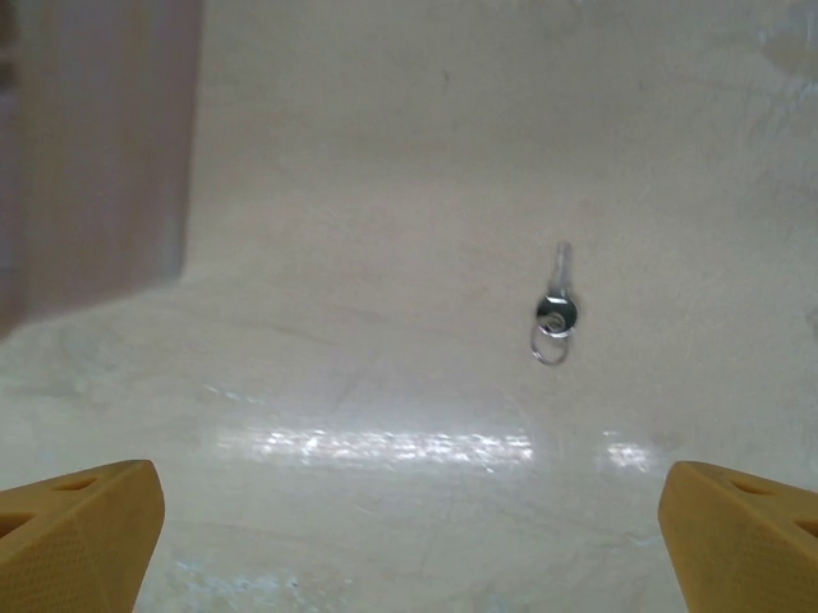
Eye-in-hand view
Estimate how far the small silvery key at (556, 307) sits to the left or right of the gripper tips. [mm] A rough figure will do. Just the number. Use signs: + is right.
48
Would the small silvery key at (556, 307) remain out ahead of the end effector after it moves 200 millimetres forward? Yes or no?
No.
